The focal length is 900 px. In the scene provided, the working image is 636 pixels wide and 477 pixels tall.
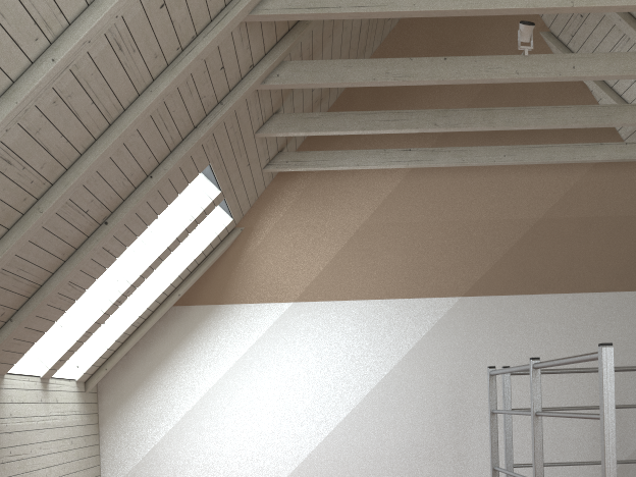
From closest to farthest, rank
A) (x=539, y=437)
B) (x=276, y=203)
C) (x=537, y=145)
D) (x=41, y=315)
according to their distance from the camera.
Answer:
(x=539, y=437), (x=41, y=315), (x=537, y=145), (x=276, y=203)

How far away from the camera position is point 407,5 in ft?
9.58

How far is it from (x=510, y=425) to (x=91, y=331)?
202cm

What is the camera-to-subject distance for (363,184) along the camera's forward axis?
5076 mm

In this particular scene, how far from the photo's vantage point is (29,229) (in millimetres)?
2723

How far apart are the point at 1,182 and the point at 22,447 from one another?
1793 millimetres

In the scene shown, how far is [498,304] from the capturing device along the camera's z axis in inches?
213

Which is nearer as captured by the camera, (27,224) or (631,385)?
(27,224)

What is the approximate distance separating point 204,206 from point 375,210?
3.85 ft

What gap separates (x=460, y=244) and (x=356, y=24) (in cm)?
160

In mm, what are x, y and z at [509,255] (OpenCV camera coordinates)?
(1114, 99, 5289)

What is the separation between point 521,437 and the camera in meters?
5.25

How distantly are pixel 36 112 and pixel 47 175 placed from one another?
13.7 inches

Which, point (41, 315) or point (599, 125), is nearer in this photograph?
point (41, 315)

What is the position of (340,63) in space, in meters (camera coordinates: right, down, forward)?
(0.09, -0.63, 3.52)

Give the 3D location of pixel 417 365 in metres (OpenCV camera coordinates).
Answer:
(0.60, 0.75, 5.33)

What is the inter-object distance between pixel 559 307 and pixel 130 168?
123 inches

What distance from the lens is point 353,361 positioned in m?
5.33

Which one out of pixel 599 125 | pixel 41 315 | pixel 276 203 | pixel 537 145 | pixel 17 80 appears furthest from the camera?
pixel 276 203

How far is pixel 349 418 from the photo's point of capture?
527 centimetres

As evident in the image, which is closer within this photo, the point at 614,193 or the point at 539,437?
the point at 539,437

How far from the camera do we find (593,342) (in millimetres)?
5359

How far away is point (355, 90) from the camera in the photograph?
4.85 m
